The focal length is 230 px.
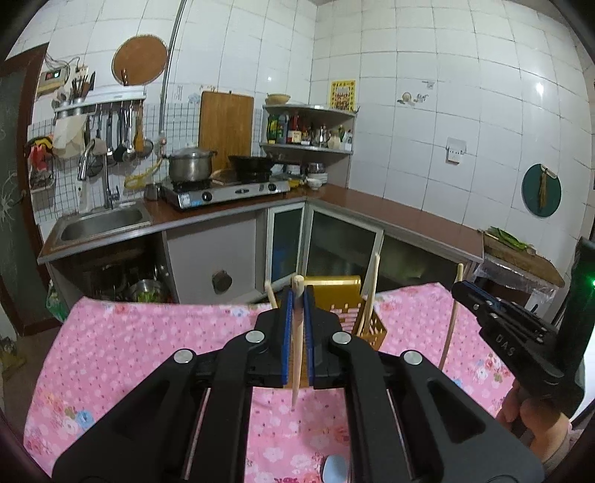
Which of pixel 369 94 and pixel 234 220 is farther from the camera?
pixel 369 94

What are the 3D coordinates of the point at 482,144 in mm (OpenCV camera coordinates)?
(1219, -606, 1051)

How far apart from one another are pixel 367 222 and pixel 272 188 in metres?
0.584

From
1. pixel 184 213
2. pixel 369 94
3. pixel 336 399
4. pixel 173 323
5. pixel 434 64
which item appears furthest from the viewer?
pixel 369 94

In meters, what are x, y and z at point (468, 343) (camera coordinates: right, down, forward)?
(0.410, 0.255, 0.392)

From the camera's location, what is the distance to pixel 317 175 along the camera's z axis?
1.868m

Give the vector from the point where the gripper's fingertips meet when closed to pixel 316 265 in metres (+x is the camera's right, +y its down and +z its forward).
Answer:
(0.133, 0.164, 1.469)

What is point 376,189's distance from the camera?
1.716 metres

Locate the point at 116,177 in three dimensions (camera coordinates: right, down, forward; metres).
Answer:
(-1.059, -0.345, 1.001)

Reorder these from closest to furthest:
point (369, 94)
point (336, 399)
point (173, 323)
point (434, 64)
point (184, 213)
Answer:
point (336, 399) → point (173, 323) → point (184, 213) → point (434, 64) → point (369, 94)

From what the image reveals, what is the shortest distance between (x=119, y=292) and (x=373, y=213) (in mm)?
1519

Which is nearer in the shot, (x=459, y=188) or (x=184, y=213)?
(x=184, y=213)

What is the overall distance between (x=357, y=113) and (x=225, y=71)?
1.085 metres

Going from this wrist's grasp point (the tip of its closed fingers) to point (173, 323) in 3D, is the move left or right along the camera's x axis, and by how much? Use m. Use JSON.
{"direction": "left", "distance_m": 0.252}

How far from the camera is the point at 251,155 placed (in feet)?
5.647

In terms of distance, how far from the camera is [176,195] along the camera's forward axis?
3.163ft

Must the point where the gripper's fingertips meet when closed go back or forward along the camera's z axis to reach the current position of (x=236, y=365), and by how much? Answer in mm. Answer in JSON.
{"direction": "back", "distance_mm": 69}

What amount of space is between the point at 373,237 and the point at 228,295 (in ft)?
3.046

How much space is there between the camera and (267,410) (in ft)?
0.875

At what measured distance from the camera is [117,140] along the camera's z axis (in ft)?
3.029

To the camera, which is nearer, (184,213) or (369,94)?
(184,213)

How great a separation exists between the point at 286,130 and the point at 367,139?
25.31 inches

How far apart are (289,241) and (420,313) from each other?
1.095 meters

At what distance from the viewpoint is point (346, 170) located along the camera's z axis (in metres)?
1.856

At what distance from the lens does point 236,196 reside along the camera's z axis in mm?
1162

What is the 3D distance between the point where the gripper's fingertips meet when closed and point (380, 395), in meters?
0.086

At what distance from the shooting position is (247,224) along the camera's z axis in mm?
1283
